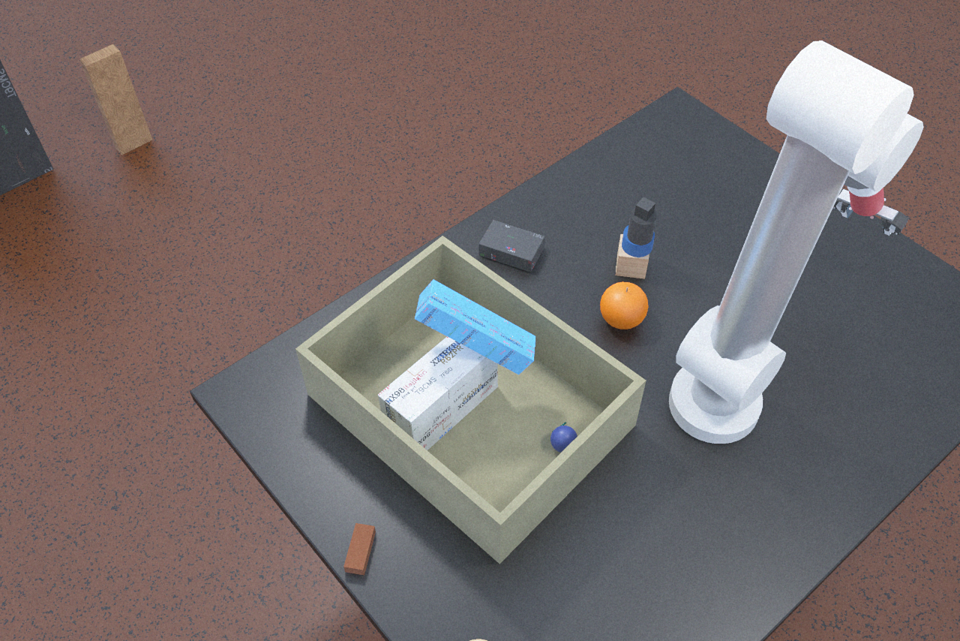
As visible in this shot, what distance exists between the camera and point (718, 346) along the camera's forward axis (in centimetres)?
130.4

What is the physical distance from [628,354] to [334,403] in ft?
1.525

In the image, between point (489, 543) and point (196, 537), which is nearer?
point (489, 543)

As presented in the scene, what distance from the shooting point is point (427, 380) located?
135.8 cm

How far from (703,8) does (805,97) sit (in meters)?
2.403

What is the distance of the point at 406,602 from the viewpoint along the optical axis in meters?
1.272

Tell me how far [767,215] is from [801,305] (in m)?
0.481

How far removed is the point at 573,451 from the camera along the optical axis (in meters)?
1.272

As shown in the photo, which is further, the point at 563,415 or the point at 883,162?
the point at 563,415

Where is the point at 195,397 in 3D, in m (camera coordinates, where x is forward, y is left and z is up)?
(1.471, 0.436, -0.118)

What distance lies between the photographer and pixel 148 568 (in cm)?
204.0

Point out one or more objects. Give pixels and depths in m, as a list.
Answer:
- box (511,245): 1.615 m
- cylinder (640,229): 1.521 m

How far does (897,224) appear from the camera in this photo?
1.404 metres

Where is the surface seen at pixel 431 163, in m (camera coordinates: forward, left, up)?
(2.789, 0.141, 0.457)

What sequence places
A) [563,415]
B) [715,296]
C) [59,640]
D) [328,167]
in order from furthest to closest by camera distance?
1. [328,167]
2. [59,640]
3. [715,296]
4. [563,415]

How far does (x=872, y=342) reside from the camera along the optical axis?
1.525 metres

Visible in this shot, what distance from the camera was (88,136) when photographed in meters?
2.867

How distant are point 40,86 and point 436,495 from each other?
92.65 inches
